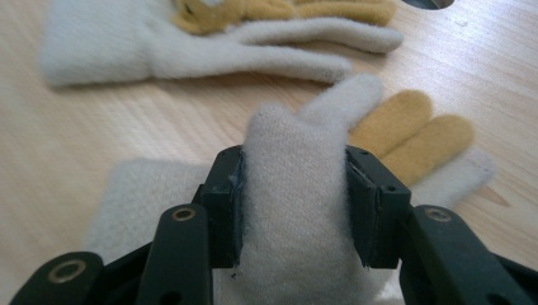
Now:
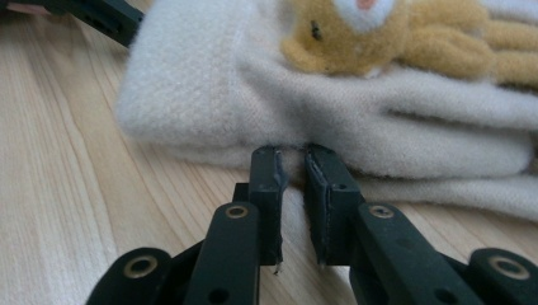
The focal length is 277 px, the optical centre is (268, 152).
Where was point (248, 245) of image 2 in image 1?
on the gripper
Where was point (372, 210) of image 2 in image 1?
on the gripper
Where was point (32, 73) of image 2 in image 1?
out of view
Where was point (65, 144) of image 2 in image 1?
out of view
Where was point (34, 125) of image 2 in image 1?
out of view
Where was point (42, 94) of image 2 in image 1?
out of view
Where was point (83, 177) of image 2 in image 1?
out of view
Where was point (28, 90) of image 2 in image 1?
out of view
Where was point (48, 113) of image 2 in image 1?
out of view
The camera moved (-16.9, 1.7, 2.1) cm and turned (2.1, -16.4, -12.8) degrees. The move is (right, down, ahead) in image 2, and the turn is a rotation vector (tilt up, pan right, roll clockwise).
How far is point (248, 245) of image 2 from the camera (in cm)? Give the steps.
Match in image 1: it moves with the camera, so can't triangulate
Depth by eye: about 5.7 cm
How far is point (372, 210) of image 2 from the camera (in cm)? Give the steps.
Match in image 1: it moves with the camera, so can't triangulate
Depth by eye: about 6.7 cm
